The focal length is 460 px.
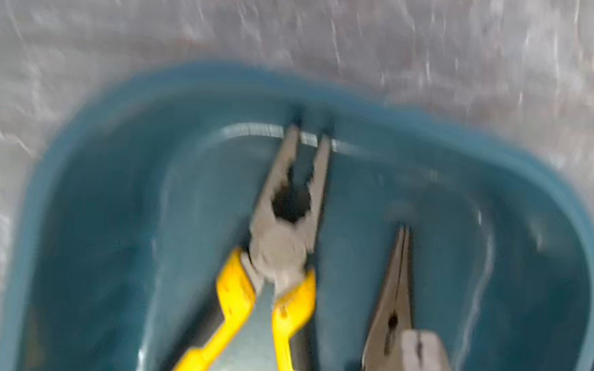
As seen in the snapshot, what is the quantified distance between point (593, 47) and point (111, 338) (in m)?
0.22

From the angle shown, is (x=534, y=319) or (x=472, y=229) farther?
(x=472, y=229)

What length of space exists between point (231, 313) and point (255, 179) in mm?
48

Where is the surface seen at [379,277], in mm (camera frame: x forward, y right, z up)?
(193, 36, -37)

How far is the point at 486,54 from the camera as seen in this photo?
7.16 inches

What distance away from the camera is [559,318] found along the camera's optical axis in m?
0.14

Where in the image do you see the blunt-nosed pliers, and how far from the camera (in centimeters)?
[282, 253], 17.9 centimeters

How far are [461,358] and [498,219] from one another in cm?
6.4

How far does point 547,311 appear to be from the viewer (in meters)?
0.15

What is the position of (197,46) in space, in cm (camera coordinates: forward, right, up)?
(18.8, -3.5, 4.8)

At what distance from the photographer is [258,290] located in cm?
18.3

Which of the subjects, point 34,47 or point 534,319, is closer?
point 534,319

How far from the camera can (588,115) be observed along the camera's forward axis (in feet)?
0.60

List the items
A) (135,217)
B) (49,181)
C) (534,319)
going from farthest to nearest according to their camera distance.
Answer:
(135,217) > (534,319) > (49,181)

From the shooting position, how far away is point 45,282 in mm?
136

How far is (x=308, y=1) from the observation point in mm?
183

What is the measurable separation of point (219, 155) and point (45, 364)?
8.1 centimetres

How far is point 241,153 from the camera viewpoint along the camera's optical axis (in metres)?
0.19

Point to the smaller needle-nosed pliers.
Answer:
[396, 294]
